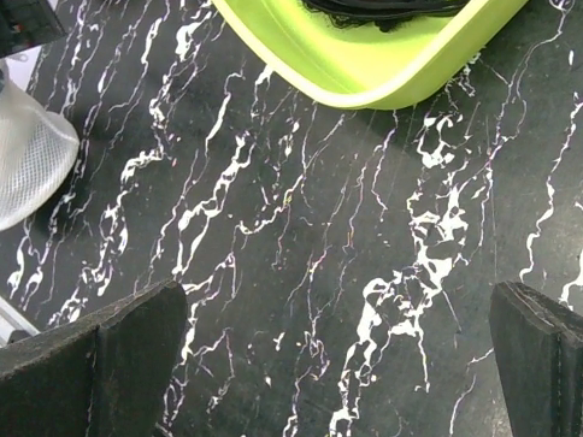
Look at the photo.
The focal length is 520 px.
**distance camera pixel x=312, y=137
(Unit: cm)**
~45.1cm

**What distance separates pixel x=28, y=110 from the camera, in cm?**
~59.2cm

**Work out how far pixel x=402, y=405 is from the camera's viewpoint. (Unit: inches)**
~14.4in

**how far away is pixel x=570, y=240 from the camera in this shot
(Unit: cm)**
~31.8cm

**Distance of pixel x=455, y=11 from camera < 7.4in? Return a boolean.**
false

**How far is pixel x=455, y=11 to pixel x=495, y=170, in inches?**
~4.9in

